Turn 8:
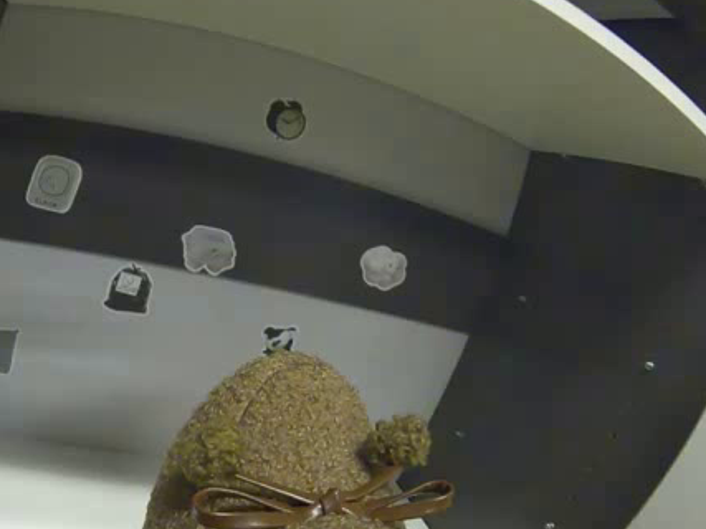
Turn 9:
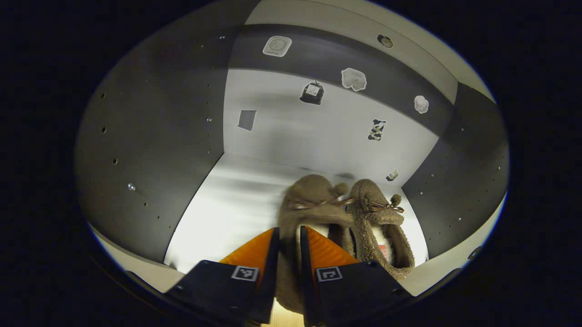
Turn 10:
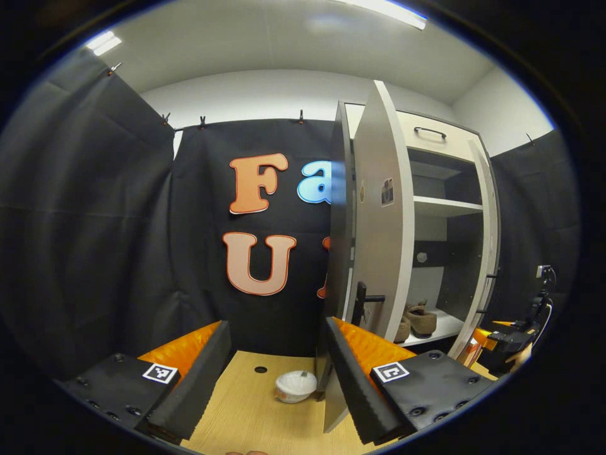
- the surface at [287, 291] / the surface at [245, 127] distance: 970 mm
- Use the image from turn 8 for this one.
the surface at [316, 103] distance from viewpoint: 449 mm
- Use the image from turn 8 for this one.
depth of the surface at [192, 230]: 423 mm
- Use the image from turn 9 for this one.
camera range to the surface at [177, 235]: 122 mm
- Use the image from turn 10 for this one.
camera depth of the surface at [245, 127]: 942 mm
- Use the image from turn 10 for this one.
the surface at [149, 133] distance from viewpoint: 655 mm
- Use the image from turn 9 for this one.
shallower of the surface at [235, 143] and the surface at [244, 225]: The surface at [244, 225]
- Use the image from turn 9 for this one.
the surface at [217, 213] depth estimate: 171 mm
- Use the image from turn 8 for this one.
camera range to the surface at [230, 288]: 446 mm
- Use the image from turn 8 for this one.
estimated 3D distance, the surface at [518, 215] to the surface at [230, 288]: 316 mm
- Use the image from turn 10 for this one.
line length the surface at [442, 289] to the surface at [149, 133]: 1578 mm
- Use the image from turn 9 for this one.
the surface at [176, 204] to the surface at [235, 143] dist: 177 mm
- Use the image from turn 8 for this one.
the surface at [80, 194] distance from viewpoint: 377 mm
